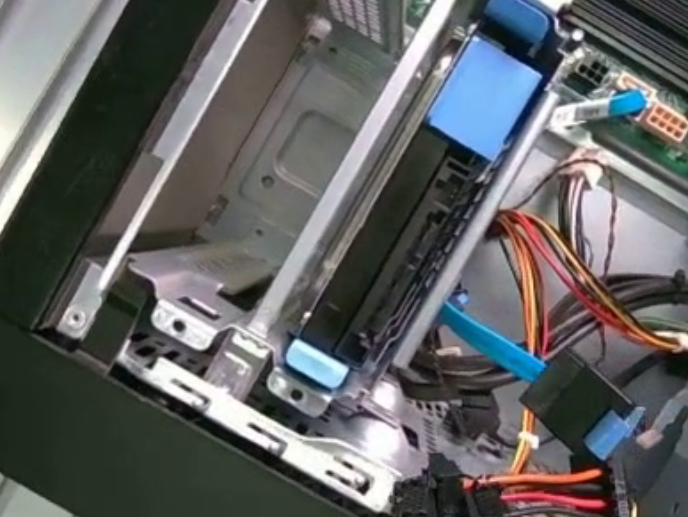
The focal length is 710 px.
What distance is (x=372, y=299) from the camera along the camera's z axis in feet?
0.645

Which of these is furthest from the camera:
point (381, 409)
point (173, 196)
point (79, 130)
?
point (173, 196)

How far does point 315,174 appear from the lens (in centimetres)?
35.0

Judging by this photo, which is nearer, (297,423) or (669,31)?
(297,423)

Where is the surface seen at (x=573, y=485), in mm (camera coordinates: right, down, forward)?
(58, 57, 174)

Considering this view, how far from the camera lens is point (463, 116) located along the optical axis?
7.35 inches

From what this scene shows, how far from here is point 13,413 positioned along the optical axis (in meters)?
0.186

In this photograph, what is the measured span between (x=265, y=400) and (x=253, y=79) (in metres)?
0.151

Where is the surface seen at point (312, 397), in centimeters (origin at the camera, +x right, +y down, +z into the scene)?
(-0.9, 3.8, 19.5)

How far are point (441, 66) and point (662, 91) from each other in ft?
0.567

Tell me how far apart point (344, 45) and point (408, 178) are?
6.78 inches

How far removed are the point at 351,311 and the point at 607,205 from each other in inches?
7.44

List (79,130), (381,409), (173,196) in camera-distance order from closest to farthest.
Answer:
1. (79,130)
2. (381,409)
3. (173,196)

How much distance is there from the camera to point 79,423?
0.185 meters

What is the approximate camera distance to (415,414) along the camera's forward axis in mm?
269

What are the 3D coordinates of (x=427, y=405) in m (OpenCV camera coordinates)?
(0.034, 0.060, 0.288)

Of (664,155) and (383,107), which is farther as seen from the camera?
(664,155)

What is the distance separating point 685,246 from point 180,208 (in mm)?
238

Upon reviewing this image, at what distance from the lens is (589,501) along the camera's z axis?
17.5 centimetres

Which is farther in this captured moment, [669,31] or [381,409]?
[669,31]

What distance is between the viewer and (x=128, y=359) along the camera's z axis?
18.9 cm

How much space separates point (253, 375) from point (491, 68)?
106 mm

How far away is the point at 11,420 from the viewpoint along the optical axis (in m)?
0.186
